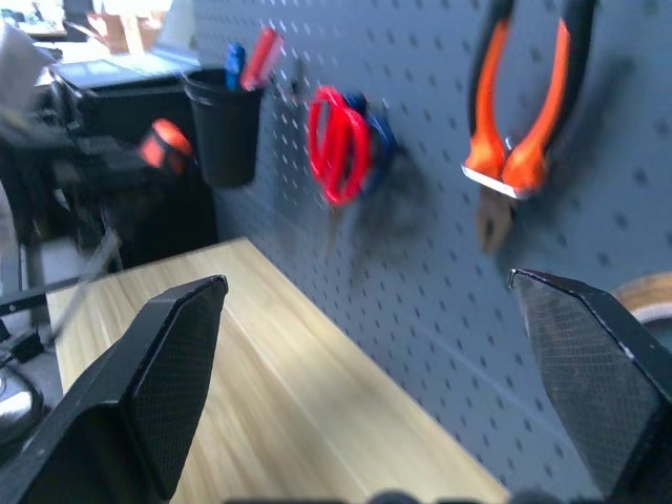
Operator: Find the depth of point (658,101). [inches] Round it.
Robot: 7 inches
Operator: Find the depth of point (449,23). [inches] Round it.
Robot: 10 inches
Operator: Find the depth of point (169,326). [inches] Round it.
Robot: 3 inches
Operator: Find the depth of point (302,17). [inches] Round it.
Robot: 15 inches
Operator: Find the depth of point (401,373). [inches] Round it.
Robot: 16 inches
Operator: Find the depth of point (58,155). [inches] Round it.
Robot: 9 inches
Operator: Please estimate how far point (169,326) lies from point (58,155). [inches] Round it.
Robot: 9 inches
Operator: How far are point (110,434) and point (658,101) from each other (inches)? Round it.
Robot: 9 inches
